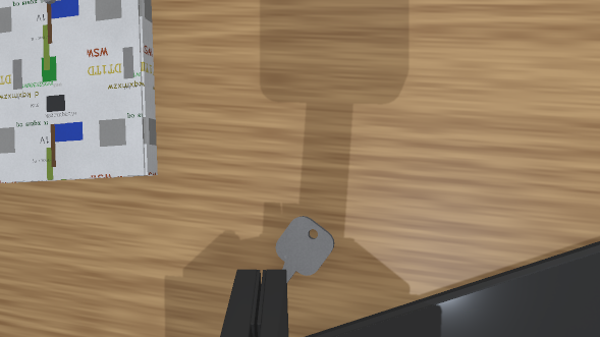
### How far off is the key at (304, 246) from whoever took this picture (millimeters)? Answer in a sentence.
The key at (304, 246) lies at roughly 189 mm from the camera.

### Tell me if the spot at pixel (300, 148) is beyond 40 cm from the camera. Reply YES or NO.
NO

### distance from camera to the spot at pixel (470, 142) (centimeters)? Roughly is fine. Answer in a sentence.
The spot at pixel (470, 142) lies at roughly 18 cm from the camera.

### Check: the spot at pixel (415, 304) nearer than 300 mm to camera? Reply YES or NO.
YES

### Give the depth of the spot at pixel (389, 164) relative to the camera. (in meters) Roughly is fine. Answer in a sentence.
Seen from the camera, the spot at pixel (389, 164) lies at a depth of 0.19 m.

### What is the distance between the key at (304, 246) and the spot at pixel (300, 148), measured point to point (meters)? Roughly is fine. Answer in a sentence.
In the real scene, the key at (304, 246) and the spot at pixel (300, 148) are separated by 0.04 m, point to point.

